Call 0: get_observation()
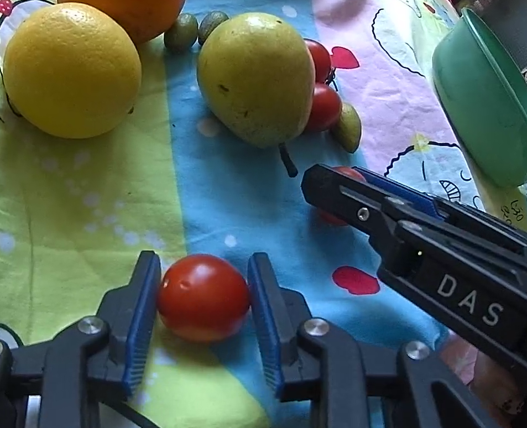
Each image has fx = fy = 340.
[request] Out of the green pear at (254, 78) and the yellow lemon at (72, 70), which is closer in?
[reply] The yellow lemon.
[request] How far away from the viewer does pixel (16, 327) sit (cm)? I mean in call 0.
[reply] Around 8.3 centimeters.
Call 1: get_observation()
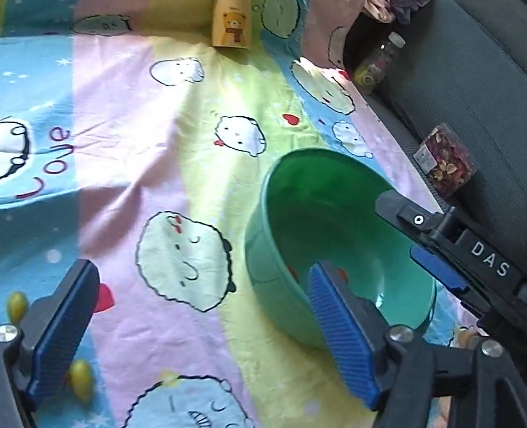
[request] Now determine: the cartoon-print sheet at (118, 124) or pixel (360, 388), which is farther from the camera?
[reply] The cartoon-print sheet at (118, 124).
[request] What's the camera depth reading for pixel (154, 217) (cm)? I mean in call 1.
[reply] Around 26.8 centimeters.
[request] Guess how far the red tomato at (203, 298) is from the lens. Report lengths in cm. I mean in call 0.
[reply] Around 10.1 centimeters.
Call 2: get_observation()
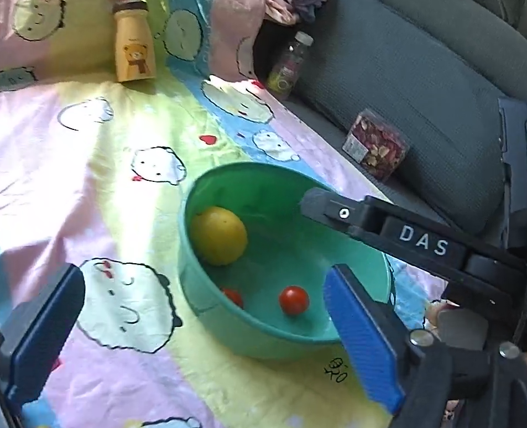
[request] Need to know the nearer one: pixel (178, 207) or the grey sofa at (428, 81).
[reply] Pixel (178, 207).
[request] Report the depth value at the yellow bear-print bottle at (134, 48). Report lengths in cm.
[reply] Around 45.4 centimeters.
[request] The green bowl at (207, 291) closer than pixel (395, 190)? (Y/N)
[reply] Y.
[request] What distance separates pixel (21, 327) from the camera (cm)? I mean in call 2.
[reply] Around 6.7 centimeters.
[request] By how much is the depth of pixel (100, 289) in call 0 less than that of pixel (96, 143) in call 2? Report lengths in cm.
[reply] 23.6 centimeters.
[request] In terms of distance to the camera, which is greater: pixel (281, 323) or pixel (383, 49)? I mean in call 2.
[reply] Pixel (383, 49).
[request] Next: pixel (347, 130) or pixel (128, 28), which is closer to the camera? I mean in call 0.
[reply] Pixel (128, 28).
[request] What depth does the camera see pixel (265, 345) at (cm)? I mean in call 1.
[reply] Around 27.8 centimeters.
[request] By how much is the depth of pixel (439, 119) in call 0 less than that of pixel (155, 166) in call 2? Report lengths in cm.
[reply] 16.4 centimeters.
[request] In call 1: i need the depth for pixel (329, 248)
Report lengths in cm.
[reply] Around 37.0 centimeters.
